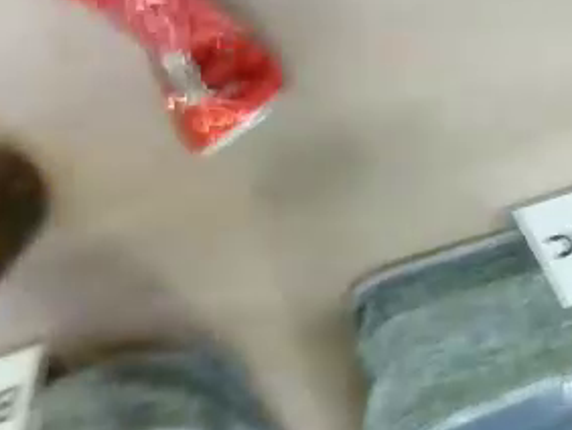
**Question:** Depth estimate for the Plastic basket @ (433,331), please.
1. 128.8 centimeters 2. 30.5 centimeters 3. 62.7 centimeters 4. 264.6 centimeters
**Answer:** 2.

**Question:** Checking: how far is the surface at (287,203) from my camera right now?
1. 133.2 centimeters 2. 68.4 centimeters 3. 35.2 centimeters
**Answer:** 3.

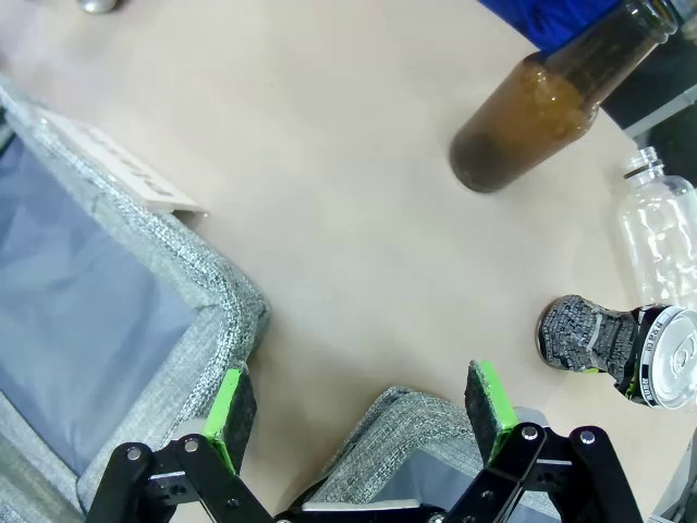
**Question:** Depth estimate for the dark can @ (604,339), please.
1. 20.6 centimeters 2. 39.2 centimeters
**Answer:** 1.

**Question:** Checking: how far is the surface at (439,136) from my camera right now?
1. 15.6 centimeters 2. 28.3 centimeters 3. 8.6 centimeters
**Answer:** 2.

